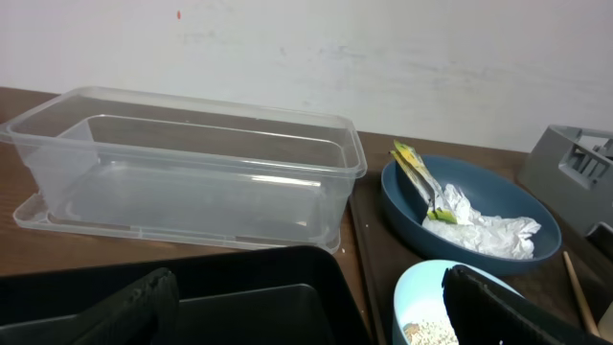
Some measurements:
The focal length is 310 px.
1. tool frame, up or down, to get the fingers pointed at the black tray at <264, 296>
down
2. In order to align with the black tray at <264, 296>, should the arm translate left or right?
left
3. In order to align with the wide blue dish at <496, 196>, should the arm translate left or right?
right
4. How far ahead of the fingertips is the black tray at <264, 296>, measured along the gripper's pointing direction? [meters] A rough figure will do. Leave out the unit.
0.12
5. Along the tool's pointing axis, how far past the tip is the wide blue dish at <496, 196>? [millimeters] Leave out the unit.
286
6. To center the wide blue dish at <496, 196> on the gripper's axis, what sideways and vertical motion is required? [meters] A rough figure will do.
0.25 right, 0.14 down
